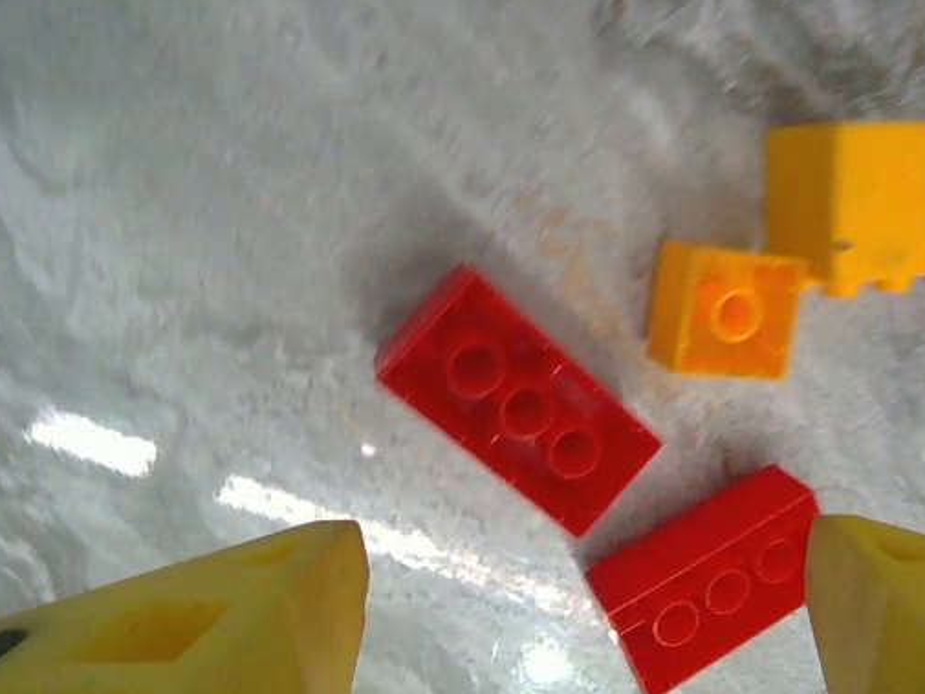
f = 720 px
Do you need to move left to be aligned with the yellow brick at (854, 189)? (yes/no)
no
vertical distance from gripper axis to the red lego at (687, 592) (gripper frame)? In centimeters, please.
down 8.1
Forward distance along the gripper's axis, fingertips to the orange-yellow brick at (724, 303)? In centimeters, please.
9.2
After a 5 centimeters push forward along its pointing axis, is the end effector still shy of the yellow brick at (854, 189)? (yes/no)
yes
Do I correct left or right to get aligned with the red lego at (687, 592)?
right
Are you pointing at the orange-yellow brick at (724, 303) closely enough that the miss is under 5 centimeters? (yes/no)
yes
